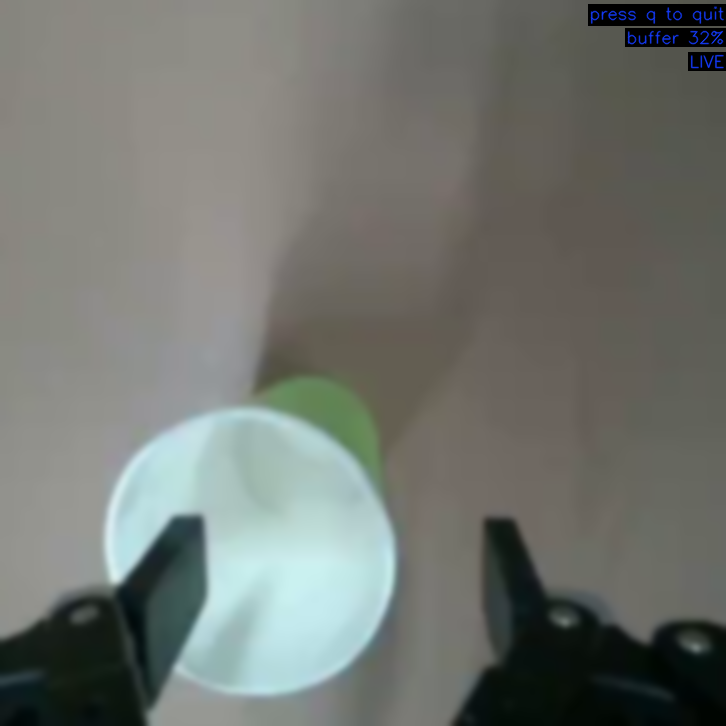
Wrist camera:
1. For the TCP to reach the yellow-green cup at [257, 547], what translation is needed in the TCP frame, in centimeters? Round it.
left: 3 cm, down: 3 cm, forward: 6 cm
